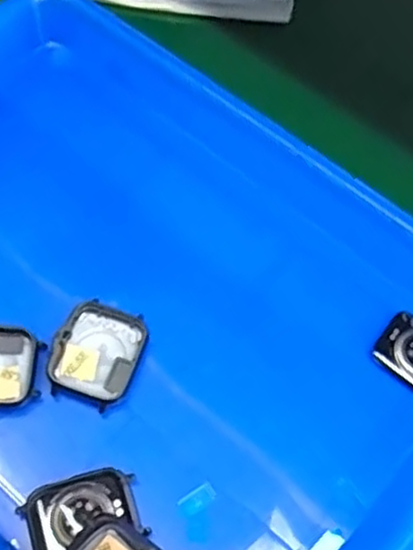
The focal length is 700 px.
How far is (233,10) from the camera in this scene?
44.5 cm

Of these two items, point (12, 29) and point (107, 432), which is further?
point (12, 29)

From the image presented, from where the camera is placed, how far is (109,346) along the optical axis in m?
0.323

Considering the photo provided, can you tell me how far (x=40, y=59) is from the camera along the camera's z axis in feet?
1.318

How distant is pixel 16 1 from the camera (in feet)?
1.299

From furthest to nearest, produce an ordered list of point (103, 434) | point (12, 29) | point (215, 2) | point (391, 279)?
point (215, 2) > point (12, 29) > point (391, 279) > point (103, 434)

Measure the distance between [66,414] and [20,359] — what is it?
0.108 feet

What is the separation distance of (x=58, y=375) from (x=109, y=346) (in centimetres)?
2.7

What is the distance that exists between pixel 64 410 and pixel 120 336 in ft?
0.139

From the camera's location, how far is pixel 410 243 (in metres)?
0.340

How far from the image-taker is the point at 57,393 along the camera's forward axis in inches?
12.17

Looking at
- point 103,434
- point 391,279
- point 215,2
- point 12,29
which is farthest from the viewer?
point 215,2

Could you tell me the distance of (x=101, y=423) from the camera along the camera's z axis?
308mm

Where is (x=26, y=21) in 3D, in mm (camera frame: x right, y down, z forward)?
(-101, -141, 395)

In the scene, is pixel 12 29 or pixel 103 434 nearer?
pixel 103 434

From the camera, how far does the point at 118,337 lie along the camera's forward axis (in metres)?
0.324

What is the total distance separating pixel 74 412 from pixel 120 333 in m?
0.042

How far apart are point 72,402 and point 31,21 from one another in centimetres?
22.0

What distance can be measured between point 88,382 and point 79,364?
10 mm

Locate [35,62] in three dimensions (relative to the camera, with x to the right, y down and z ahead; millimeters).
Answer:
(-97, -120, 400)

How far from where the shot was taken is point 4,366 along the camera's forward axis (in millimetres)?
313

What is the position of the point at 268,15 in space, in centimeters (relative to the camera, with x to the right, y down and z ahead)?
(3.9, -16.3, 45.1)
